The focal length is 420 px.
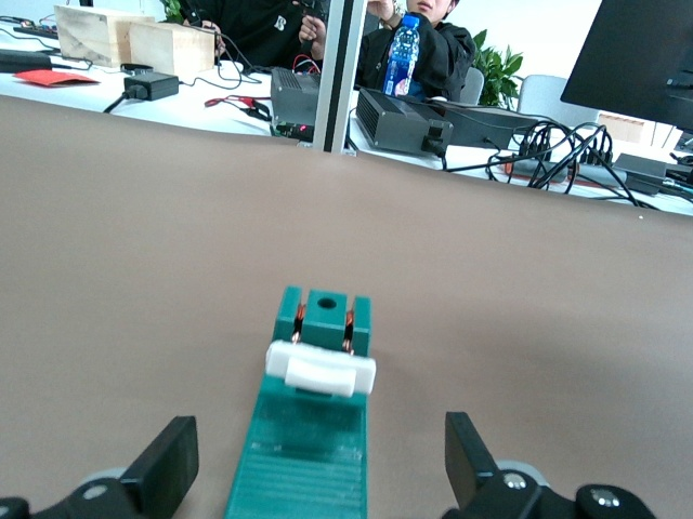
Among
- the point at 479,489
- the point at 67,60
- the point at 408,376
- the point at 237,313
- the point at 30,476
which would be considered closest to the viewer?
the point at 479,489

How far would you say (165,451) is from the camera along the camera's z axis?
0.406 ft

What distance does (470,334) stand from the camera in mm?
262

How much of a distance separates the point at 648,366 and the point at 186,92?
2.569 feet

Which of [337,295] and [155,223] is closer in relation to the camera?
[337,295]

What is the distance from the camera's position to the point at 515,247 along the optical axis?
39.3 cm

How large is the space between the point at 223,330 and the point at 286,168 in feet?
0.941

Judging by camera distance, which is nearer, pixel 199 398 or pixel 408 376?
pixel 199 398

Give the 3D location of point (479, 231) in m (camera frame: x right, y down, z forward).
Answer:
(0.126, -0.032, 0.409)

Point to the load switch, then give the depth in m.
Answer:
(309,443), 0.142 m

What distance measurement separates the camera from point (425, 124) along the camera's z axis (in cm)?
61.9

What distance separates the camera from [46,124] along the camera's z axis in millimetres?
470

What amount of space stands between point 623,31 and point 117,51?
958 millimetres

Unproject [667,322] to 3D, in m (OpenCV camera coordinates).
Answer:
(0.241, 0.045, 0.316)

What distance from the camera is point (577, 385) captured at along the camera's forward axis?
23.7 cm

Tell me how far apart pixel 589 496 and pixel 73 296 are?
0.252 metres

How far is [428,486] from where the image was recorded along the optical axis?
0.553ft

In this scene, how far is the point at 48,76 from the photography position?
64.6 centimetres
